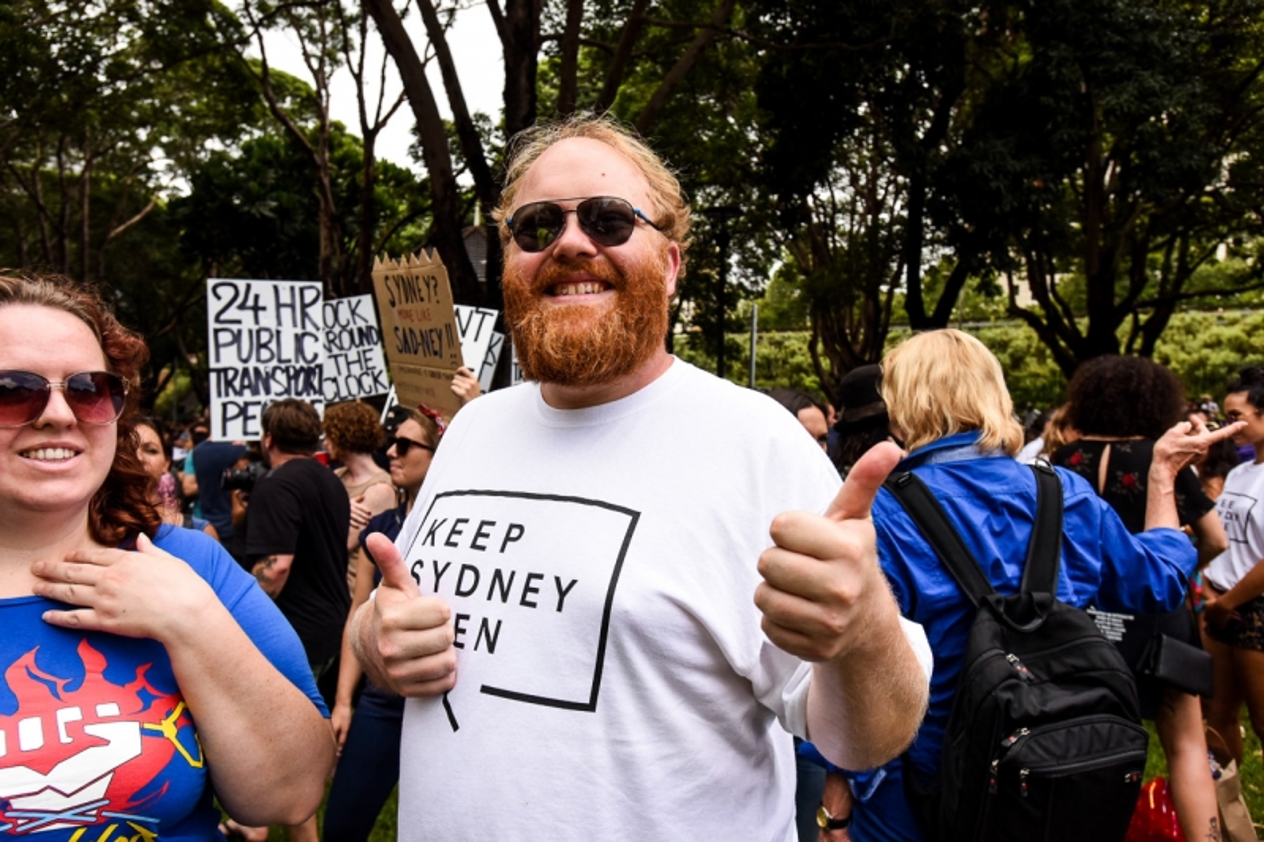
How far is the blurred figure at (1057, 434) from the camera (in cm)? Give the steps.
Opposite edges: (1068, 402), (1048, 459)
Real size ≈ 26.5 cm
Apparent size = √((1068 − 1048)² + (459 − 402)²) = 60 px
Focal length ≈ 1000 px
Distance = focal length × real size / apparent size = 1000 × 26.5 / 60 = 441.7 cm
